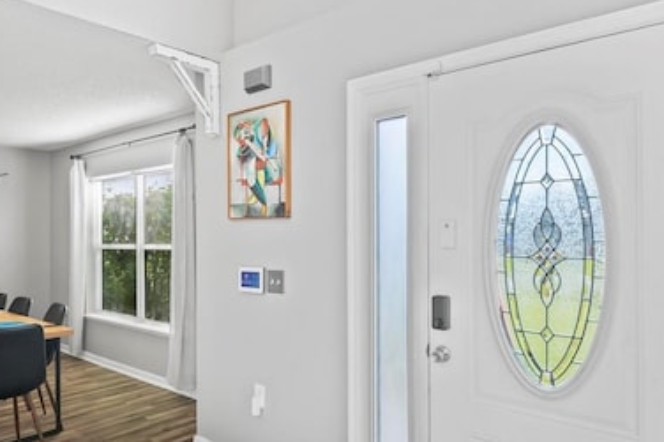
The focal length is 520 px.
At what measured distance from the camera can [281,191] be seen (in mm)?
2857

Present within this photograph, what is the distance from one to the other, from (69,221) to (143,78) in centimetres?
328

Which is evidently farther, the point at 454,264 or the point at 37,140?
the point at 37,140

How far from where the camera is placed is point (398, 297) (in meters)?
2.45

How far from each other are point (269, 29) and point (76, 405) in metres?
3.45

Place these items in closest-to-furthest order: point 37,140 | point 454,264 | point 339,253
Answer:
point 454,264 → point 339,253 → point 37,140

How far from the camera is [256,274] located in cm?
296

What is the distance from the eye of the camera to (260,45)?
3.01 meters

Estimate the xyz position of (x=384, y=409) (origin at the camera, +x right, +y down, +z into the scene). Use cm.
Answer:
(24, 90, 251)

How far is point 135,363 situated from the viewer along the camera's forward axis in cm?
525

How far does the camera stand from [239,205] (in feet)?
10.1

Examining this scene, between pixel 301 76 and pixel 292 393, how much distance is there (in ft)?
5.66

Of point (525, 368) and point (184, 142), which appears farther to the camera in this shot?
point (184, 142)

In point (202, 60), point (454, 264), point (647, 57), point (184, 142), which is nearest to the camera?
point (647, 57)

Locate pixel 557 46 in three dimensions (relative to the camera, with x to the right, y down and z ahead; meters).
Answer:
(0.82, -0.64, 2.01)

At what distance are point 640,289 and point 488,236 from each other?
1.76 feet

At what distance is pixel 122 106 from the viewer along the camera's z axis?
439 cm

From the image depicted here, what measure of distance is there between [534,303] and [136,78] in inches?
118

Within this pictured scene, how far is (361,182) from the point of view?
99.5 inches

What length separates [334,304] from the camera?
266 cm

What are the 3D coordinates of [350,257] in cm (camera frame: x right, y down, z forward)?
(8, 18, 255)

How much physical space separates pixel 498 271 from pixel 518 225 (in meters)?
0.20

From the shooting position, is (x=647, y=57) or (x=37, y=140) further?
(x=37, y=140)
